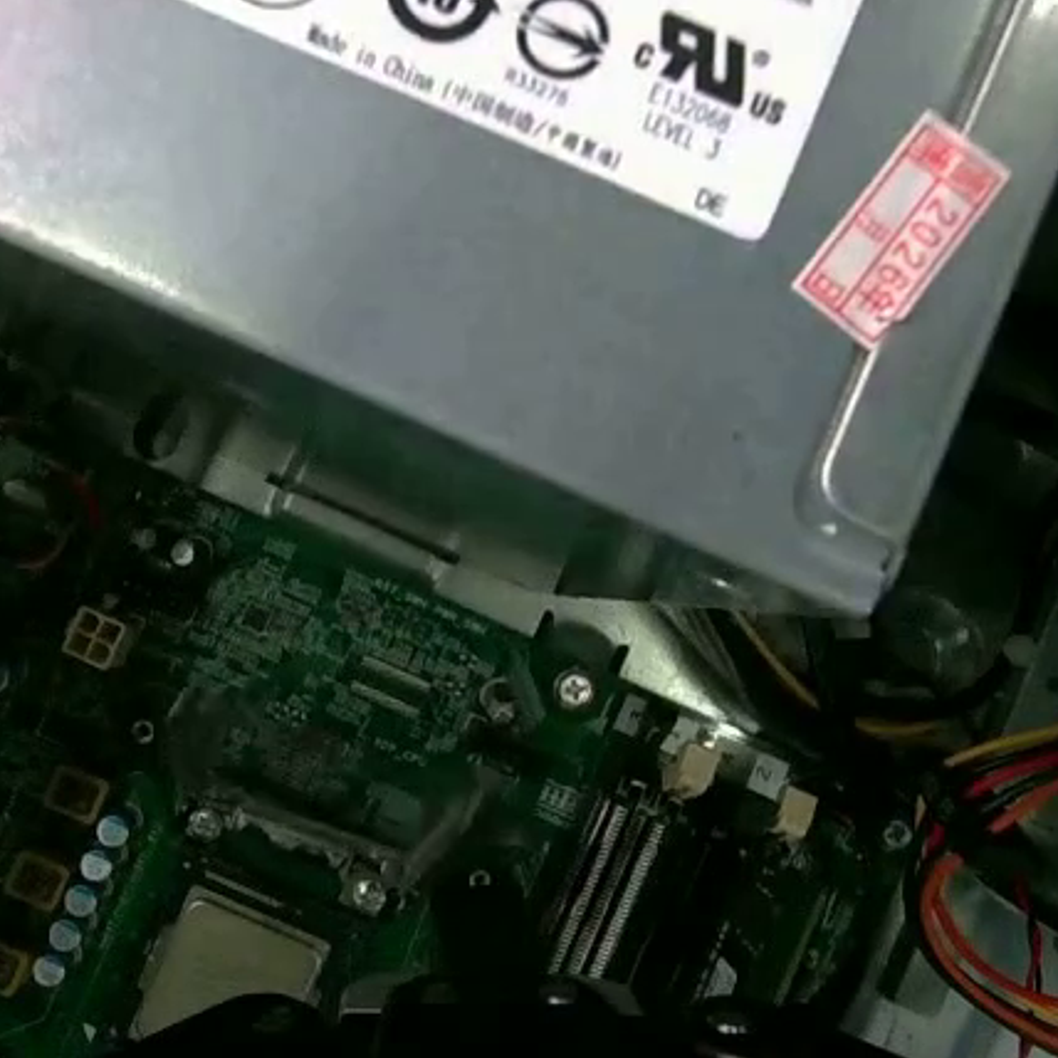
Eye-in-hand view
Find which of the cpu at <226, 970> and the red-and-white sticker at <898, 221> lies farther from the camera. The cpu.
Give me the depth of the grey power supply at <374, 307>. No need to be exact. About 6 centimetres.
